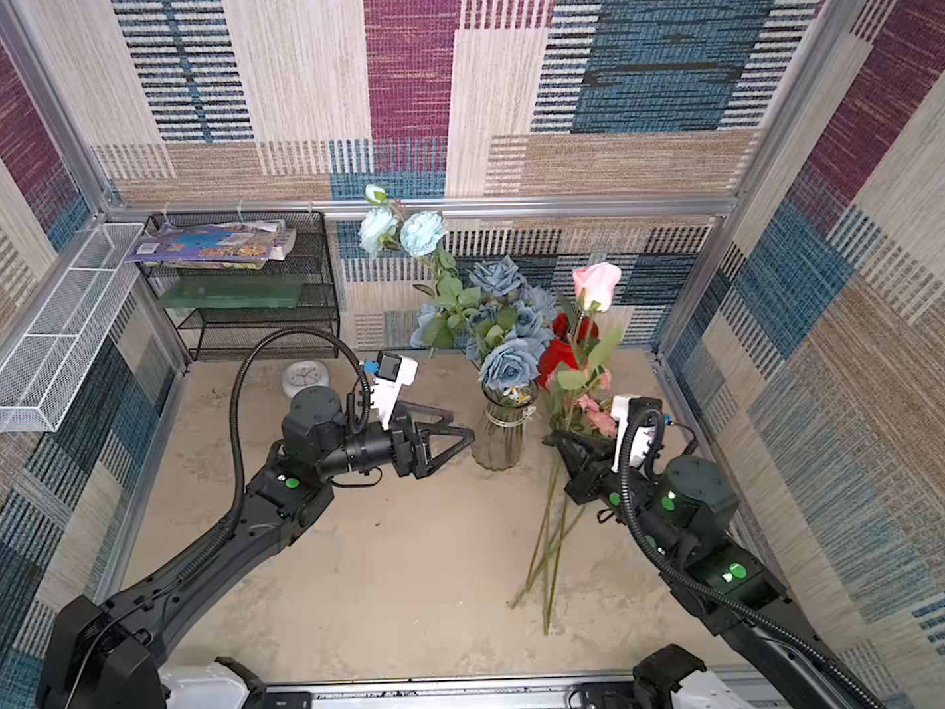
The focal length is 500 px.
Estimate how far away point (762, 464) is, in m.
0.942
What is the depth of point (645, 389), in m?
1.156
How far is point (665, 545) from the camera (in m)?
0.555
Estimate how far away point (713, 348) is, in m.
1.077
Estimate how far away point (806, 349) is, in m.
0.831
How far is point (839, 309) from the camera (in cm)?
76.2
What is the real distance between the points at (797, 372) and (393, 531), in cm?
75.2
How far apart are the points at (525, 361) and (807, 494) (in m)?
0.546
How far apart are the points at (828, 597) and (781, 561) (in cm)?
10.6
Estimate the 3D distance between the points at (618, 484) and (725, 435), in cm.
74.3
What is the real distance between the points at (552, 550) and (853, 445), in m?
0.474
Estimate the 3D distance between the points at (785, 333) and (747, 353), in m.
0.106
